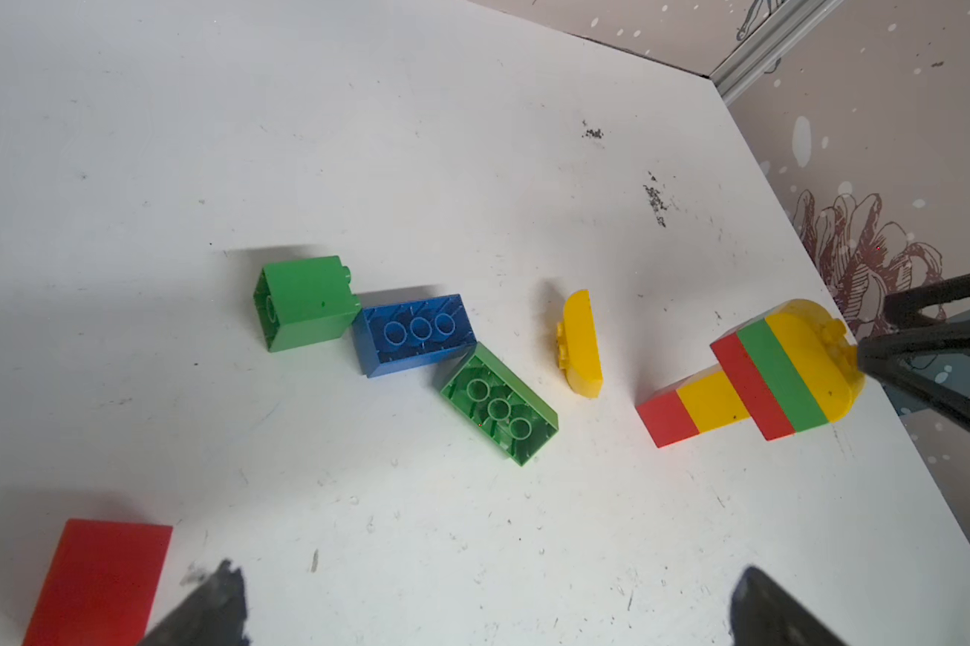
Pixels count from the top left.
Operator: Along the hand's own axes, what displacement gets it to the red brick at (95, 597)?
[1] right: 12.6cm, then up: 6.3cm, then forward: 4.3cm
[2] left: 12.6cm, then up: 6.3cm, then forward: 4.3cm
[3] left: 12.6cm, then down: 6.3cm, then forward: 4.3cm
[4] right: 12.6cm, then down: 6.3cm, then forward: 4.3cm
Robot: 3
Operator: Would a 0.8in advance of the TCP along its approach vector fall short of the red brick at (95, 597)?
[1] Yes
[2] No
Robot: 1
